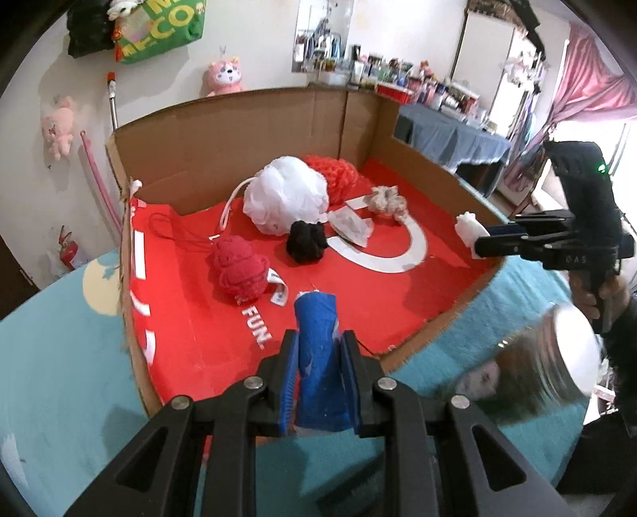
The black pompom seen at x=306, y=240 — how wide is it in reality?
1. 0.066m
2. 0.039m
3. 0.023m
2

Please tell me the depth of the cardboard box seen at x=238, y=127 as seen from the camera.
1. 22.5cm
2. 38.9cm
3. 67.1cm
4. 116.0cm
1

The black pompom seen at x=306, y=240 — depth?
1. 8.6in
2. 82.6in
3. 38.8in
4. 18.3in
1

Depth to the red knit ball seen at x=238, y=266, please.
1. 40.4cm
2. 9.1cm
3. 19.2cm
3

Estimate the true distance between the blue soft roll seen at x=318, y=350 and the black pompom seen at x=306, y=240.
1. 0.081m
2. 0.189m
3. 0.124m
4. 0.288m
3

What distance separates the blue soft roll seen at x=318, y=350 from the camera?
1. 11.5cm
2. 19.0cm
1

